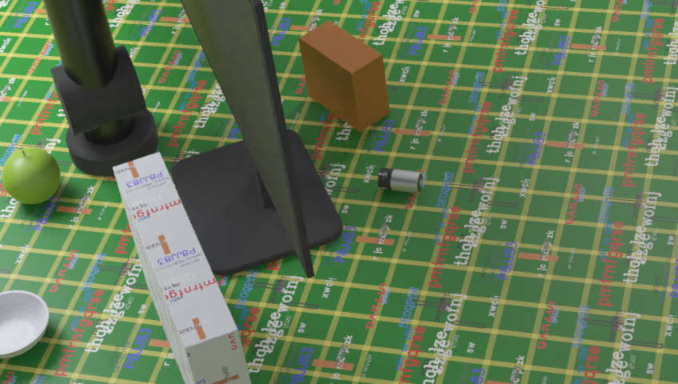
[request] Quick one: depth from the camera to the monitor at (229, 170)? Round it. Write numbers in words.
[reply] Two hundred three centimetres
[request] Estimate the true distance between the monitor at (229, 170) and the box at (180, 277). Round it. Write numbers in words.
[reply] Forty-one centimetres
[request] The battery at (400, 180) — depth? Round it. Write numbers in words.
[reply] One hundred ninety-six centimetres
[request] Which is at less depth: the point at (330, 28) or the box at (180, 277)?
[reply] The box at (180, 277)
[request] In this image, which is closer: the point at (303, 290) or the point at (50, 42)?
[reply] The point at (303, 290)
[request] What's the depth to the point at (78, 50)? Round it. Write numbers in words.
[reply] One hundred ninety-five centimetres
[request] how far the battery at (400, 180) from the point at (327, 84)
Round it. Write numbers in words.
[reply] Nineteen centimetres
